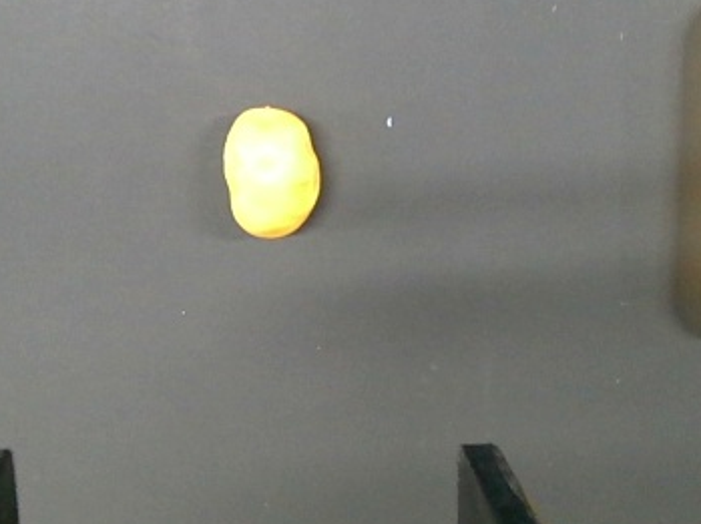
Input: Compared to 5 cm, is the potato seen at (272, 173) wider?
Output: yes
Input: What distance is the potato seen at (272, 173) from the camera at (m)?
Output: 0.544 m
